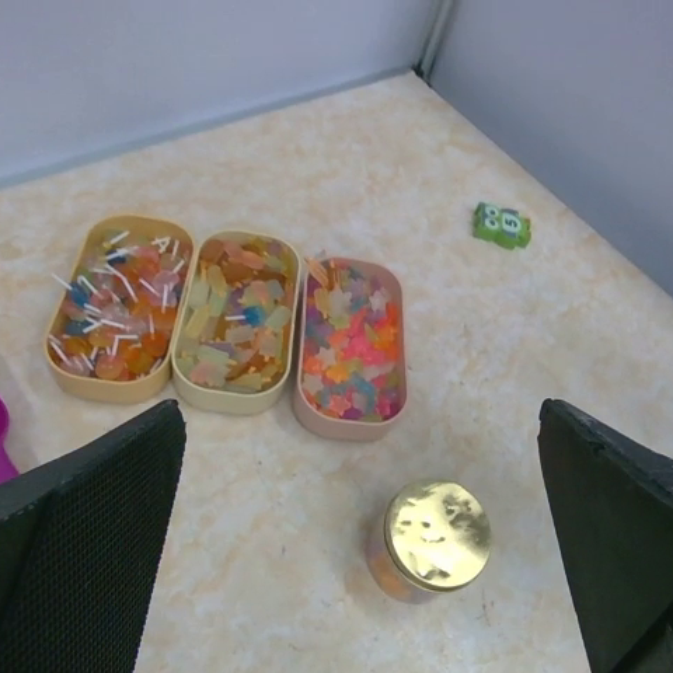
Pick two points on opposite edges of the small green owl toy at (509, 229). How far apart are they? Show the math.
True size: about 7.5 cm
Opposite edges: (472, 219), (530, 235)
Size in the image = sqrt((530 - 472)^2 + (235 - 219)^2) = 60 px
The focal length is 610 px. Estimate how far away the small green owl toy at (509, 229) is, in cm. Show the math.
Distance = focal length * true size / size in the image = 610 * 7.5 / 60 = 76.2 cm
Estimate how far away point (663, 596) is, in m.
0.09
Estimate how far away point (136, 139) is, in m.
0.71
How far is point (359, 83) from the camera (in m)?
0.91
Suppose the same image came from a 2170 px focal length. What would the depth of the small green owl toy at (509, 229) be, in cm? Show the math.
Distance = focal length * true size / size in the image = 2170 * 7.5 / 60 = 271.2 cm
